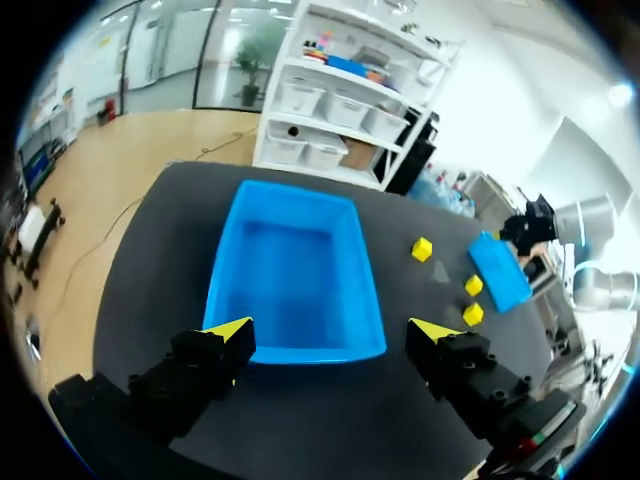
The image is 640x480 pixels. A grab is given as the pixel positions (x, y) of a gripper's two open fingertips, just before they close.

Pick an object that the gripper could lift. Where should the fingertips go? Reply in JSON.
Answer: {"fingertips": [[409, 245], [429, 258]]}

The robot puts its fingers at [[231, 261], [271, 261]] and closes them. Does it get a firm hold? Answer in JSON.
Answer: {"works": false, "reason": "too_narrow"}

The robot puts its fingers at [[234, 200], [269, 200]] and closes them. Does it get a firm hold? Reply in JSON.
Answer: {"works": false, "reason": "finger_hits_object"}

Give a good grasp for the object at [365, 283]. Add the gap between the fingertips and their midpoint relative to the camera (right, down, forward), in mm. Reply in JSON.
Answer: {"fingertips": [[213, 255], [239, 259]], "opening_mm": 32, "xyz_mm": [-119, 15, 221]}

